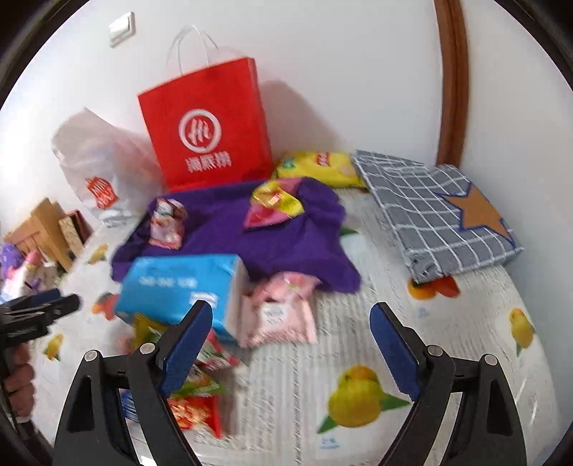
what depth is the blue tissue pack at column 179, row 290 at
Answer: 7.8 in
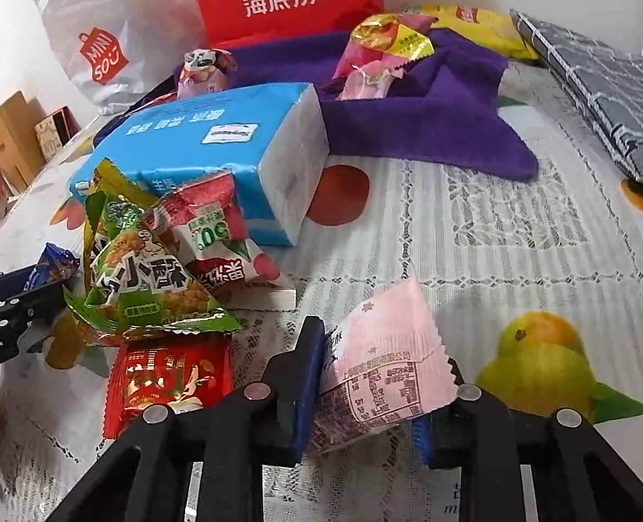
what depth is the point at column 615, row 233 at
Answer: 5.1 in
